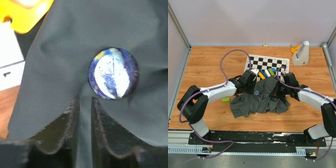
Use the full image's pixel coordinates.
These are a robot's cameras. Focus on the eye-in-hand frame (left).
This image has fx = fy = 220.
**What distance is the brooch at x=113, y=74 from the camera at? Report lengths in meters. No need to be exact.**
0.17 meters.

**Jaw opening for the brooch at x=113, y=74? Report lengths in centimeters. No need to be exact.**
4 centimeters.

